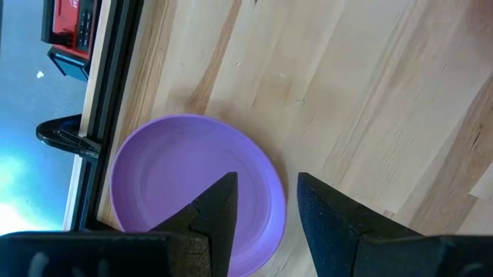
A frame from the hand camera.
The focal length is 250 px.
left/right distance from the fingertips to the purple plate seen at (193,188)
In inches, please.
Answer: 2.9 left
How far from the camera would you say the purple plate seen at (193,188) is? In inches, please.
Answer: 11.3
